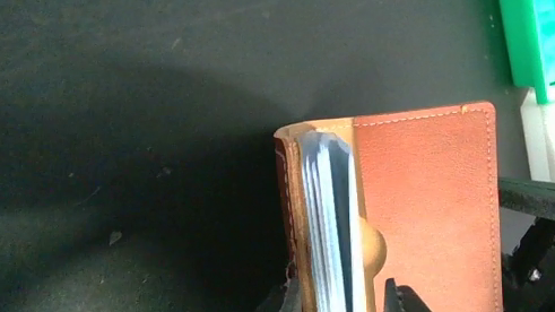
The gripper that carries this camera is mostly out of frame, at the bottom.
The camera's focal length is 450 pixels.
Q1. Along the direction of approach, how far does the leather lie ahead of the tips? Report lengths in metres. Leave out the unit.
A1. 0.067

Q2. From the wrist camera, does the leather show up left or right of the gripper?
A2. right

